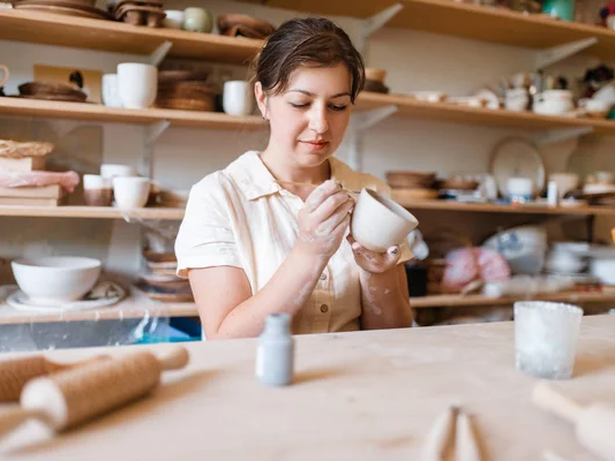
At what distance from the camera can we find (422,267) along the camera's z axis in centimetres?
240

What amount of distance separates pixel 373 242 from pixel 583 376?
38 centimetres

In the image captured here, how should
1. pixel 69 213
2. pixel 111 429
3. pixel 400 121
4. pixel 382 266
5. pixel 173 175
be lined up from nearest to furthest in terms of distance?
pixel 111 429, pixel 382 266, pixel 69 213, pixel 173 175, pixel 400 121

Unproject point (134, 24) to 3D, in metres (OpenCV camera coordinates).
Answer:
(-0.60, -0.71, 1.95)

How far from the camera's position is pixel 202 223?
1231 millimetres

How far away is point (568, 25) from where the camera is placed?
2.69 m

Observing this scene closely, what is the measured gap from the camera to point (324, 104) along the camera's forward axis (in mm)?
1206

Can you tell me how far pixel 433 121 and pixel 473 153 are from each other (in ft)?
0.96

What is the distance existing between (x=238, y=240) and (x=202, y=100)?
1.02m

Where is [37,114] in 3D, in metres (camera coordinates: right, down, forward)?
(-1.01, -0.43, 2.10)

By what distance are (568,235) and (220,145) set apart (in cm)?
199

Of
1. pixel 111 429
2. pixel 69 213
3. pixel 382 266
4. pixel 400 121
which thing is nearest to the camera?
pixel 111 429

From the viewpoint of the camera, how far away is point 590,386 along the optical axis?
0.74 metres

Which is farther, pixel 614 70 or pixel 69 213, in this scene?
pixel 614 70

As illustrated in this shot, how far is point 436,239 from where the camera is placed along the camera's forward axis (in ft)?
8.96

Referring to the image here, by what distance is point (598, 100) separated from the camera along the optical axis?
2829 millimetres

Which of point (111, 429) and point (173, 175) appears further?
point (173, 175)

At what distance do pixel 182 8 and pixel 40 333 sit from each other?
139 centimetres

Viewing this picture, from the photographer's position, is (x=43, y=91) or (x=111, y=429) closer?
(x=111, y=429)

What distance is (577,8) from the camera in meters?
3.00

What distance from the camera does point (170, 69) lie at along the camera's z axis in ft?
7.54

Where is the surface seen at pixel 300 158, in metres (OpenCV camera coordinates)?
(-0.02, -0.16, 1.28)

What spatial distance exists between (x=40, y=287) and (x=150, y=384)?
1.40m
